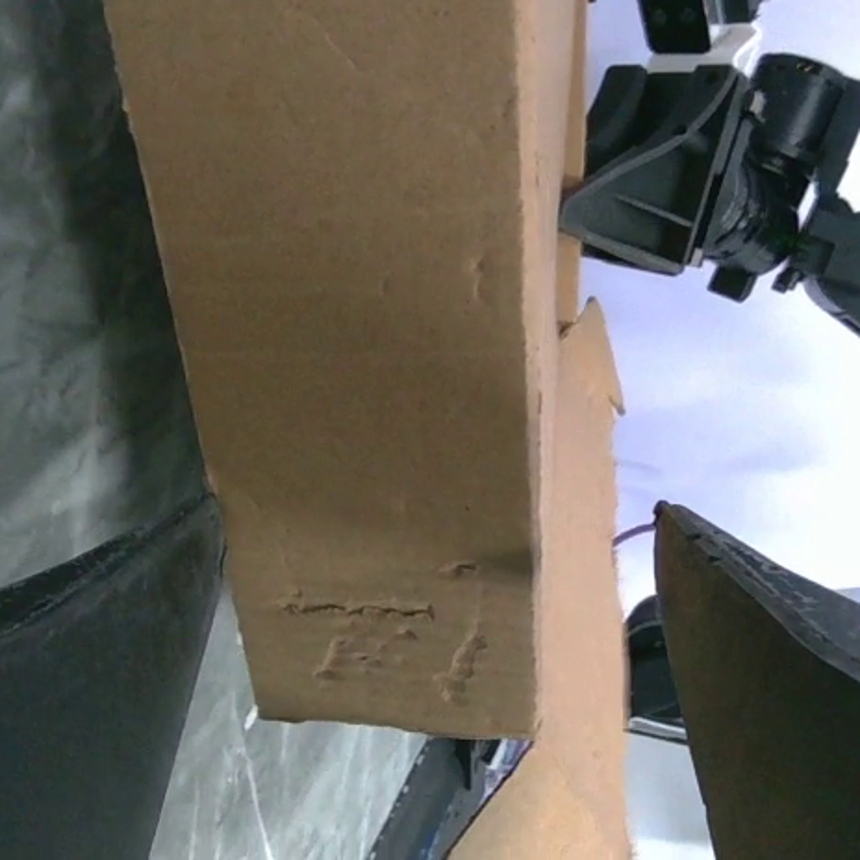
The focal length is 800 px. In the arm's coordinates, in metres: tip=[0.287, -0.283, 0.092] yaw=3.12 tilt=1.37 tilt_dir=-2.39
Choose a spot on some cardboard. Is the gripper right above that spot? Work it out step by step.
Cardboard: at (354, 99)
Where the gripper would land: (87, 483)
Offset right in the picture ~ -0.030 m (as if seen from straight overhead; perspective puts the point's pixel right of the landing spot)
Offset up in the picture ~ 0.066 m
Picture right, in the arm's axes = (cos(yaw), sin(yaw)) = (cos(3.12), sin(3.12)) = (-1.000, 0.022)
Picture up, in the arm's axes = (-sin(yaw), cos(yaw)) = (-0.022, -1.000)
Move = offset right * picture right + offset up * picture up = -0.030 * (-1.000, 0.022) + 0.066 * (-0.022, -1.000) = (0.029, -0.067) m
Goal = tip + move = (0.287, -0.283) + (0.029, -0.067) = (0.316, -0.350) m
Length of the move = sqrt(0.029**2 + (-0.067)**2) = 0.073 m
Lined up (within 0.02 m)? 0.073 >= 0.02, so no
